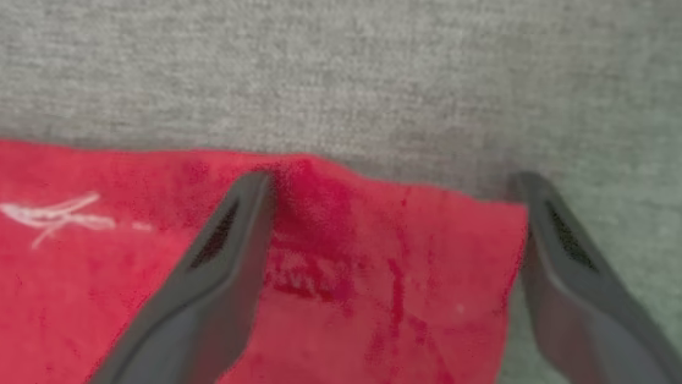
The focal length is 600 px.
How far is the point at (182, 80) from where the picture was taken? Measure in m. 0.104
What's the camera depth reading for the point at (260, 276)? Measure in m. 0.094
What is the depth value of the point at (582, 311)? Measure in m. 0.075
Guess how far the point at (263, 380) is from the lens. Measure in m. 0.099
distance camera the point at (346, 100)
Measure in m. 0.098
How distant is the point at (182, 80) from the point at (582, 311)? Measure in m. 0.074
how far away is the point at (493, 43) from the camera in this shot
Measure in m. 0.093
